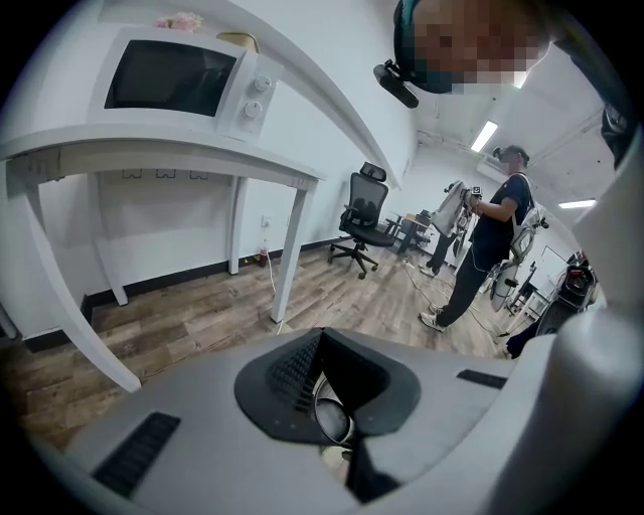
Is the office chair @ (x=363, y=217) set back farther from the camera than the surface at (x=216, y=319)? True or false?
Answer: True.
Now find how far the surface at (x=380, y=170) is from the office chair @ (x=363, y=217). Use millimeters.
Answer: Approx. 633 mm.
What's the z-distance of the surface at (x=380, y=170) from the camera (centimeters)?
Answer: Approx. 165.1 cm.
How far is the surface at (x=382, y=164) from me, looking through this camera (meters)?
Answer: Approx. 2.286 m.
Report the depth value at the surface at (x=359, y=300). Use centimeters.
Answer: Approx. 118.1 cm.
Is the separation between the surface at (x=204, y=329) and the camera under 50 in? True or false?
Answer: True.
